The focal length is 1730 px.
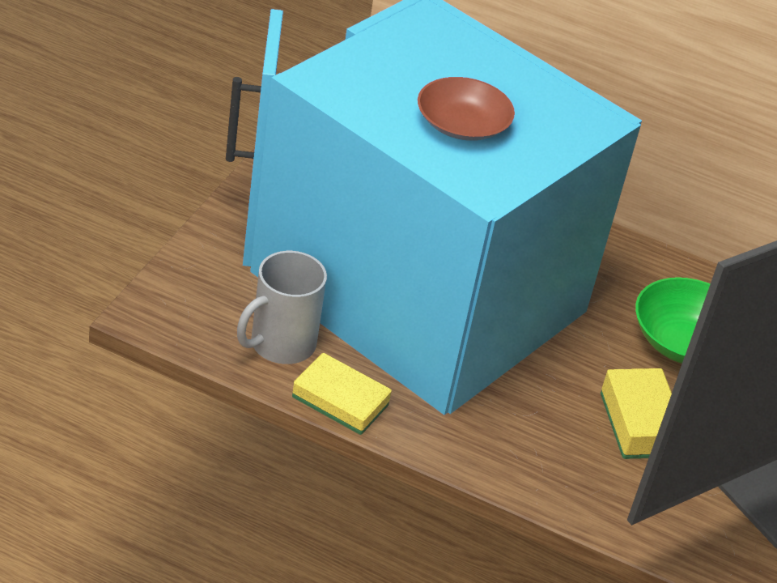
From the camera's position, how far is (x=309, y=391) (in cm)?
192.0

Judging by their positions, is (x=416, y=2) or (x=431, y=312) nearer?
(x=431, y=312)

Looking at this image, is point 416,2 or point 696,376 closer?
point 696,376

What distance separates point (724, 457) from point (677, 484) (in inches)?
2.47

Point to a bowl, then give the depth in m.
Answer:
(465, 108), 1.894 m

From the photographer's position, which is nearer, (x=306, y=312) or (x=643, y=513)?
(x=643, y=513)

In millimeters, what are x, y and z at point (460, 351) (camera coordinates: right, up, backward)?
(78, -65, -1888)

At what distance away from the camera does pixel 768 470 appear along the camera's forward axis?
1.946 meters

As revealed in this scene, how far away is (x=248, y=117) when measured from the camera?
333.5 cm

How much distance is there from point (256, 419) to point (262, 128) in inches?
35.46

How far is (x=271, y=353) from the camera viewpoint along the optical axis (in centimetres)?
197.2

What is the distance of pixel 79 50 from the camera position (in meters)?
3.419

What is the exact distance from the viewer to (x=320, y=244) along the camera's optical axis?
196.8cm

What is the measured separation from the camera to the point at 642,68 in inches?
94.37

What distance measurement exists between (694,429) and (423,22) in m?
0.604

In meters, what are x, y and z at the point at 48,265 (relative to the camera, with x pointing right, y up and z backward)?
(-0.582, 0.045, -2.955)

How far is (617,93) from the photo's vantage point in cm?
243.8

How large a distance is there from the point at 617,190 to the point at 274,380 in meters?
0.447
